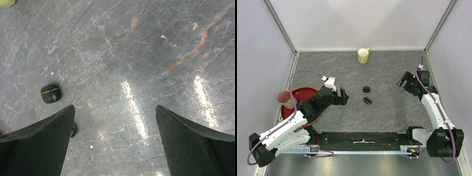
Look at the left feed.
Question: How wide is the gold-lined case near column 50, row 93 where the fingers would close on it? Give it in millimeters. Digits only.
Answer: 51

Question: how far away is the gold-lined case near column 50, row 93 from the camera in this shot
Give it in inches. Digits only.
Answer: 13.2

